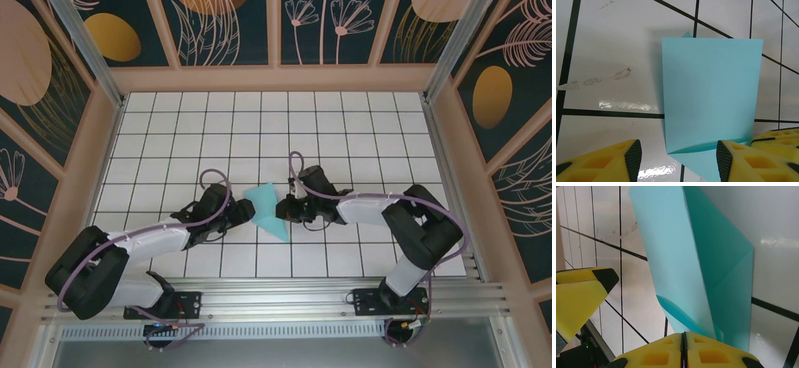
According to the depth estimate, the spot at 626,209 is 188 millimeters from the camera.
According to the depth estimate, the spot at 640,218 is 133 millimeters from the camera.
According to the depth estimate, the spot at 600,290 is 123 millimeters from the camera.
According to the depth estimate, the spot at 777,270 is 83 millimeters from the camera.
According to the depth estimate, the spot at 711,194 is 105 millimeters from the camera.
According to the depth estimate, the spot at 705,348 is 70 millimeters from the camera.
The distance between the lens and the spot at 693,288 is 92 millimeters.
